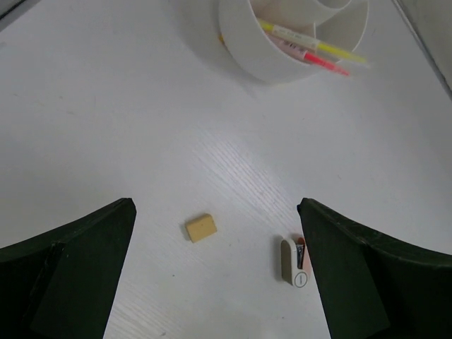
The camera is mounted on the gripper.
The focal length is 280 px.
Query: Would the tan eraser at <201, 227> make it through a 2.5 inches-wide passage? (yes/no)
Result: Yes
Query: How far does the pink pen at <292, 49> lie from the point of view of this shot in inches?
Result: It's about 11 inches away.
Query: what is distance of the tan eraser at <201, 227> to the camera
In inches, please.
Result: Around 13 inches.
Query: The tan eraser at <201, 227> to the pink pen at <292, 49>, how far in inches?
Result: Somewhere around 8 inches.
